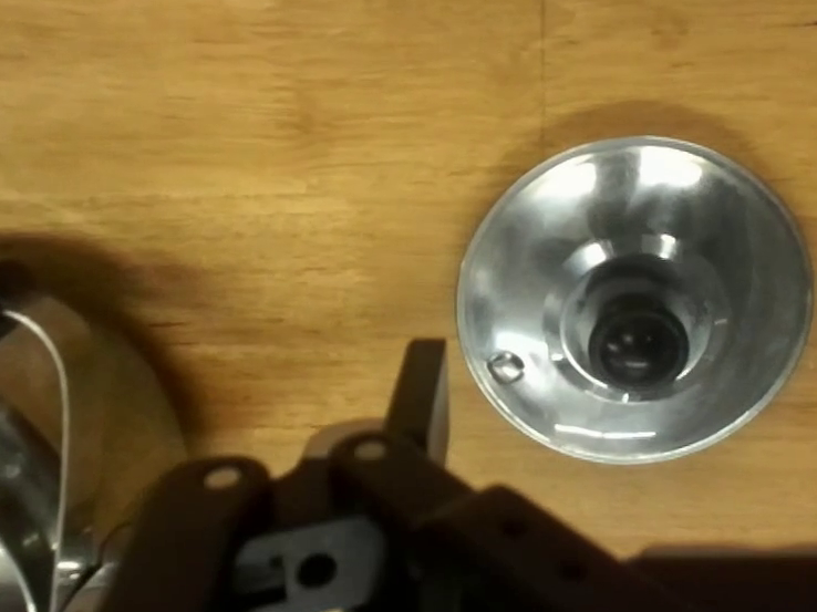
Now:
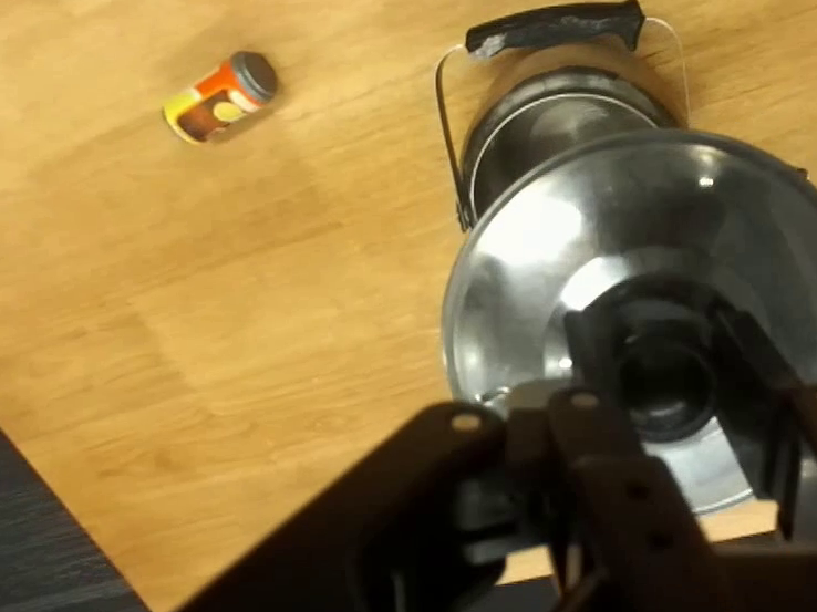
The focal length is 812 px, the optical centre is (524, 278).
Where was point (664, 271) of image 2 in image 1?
moved
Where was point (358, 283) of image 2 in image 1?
out of view
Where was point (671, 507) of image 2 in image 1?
on the gripper
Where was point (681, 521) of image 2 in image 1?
on the gripper
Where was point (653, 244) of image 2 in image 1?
moved
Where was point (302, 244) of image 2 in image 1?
out of view
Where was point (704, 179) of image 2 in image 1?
moved
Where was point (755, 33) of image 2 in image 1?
[341, 344]
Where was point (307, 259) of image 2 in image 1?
out of view
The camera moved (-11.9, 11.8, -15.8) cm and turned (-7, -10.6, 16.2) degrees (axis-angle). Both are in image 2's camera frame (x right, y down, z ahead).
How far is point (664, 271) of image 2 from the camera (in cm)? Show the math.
Same point in image 1: it moved, so can't triangulate
Estimated depth ≈ 17.5 cm
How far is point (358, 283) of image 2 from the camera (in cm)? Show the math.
Same point in image 1: out of view, so can't triangulate
Estimated depth ≈ 48.4 cm
